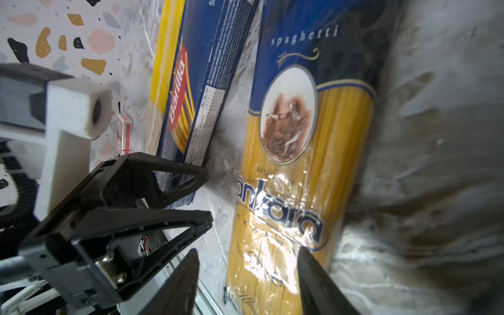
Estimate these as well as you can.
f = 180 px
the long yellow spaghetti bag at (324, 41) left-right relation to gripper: right
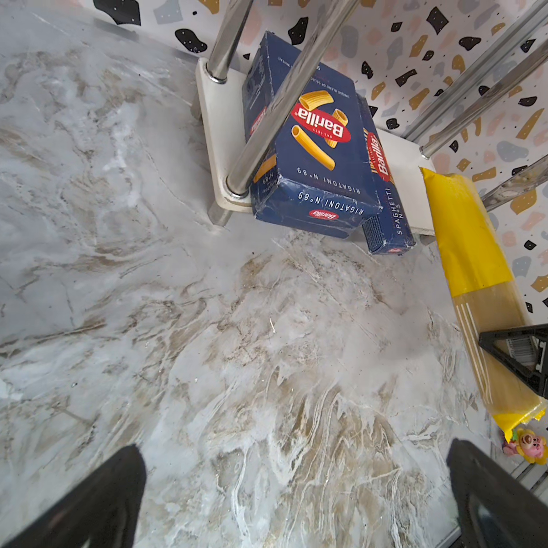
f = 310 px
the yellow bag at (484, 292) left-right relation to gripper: right
